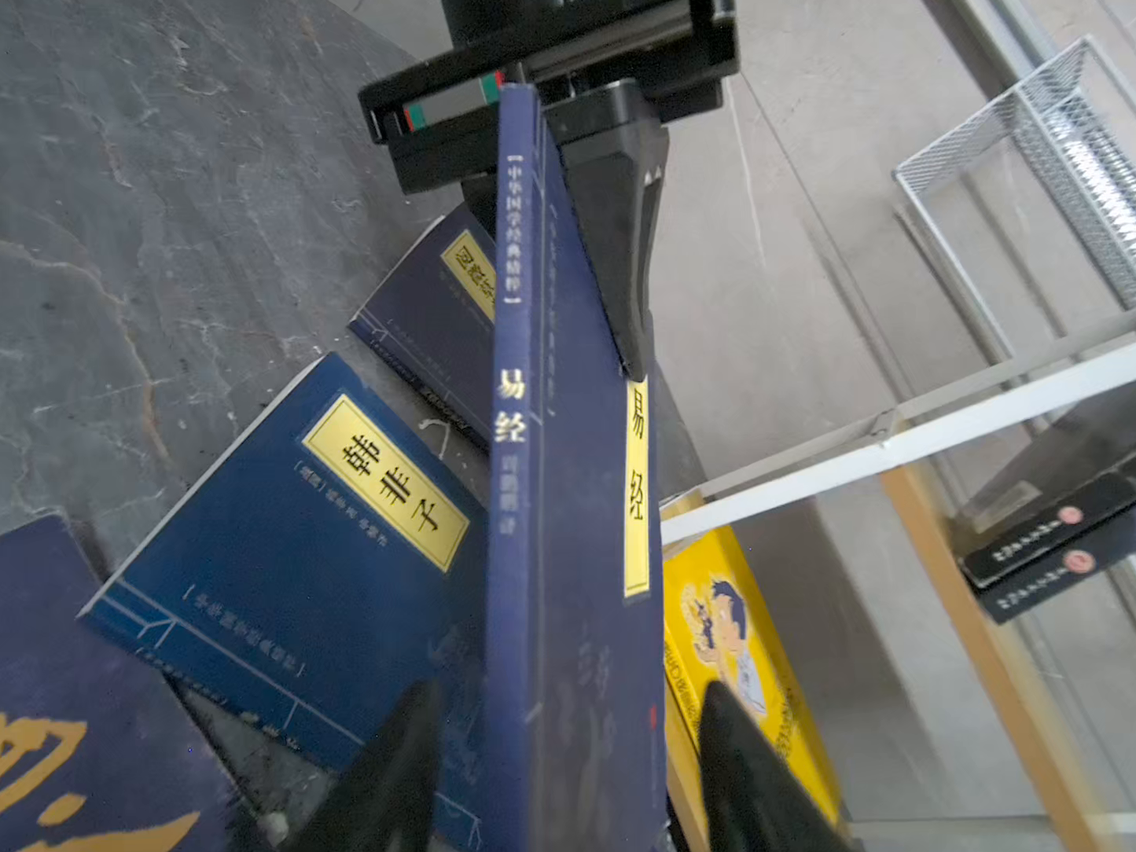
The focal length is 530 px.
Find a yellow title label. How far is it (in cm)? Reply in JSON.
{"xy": [347, 444], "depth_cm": 24.3}
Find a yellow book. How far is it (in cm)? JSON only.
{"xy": [720, 630], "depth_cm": 37.5}
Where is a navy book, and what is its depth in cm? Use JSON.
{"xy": [573, 748], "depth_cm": 10.2}
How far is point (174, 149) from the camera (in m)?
0.26
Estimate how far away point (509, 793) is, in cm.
8.2
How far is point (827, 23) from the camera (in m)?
0.56
